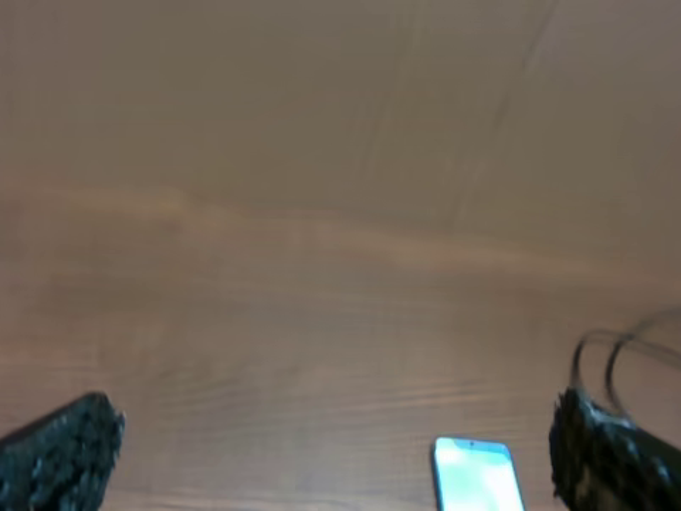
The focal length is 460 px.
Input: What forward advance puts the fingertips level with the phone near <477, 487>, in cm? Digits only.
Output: 19.7
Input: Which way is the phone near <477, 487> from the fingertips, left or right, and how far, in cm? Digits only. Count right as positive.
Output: +11.7
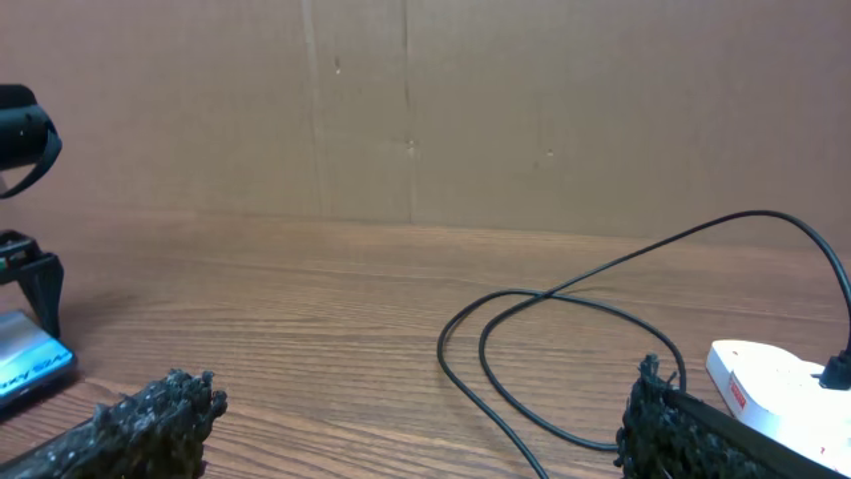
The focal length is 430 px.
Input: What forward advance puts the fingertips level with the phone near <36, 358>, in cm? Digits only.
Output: 20.4
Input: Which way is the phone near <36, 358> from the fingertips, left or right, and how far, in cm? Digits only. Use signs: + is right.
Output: -31.8
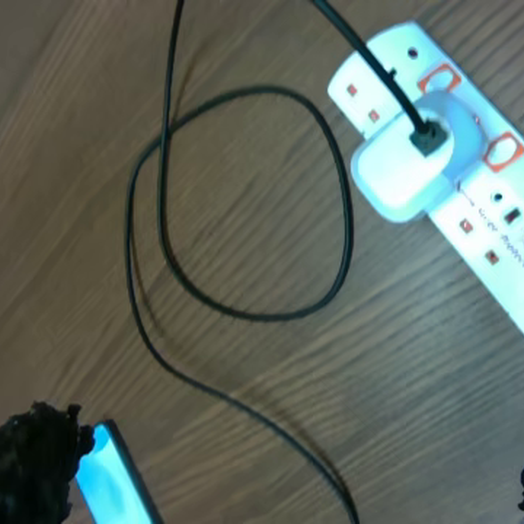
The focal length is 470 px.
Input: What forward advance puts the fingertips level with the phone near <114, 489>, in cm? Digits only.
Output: 23.0
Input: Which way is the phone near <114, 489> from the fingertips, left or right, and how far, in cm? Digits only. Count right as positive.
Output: -18.0
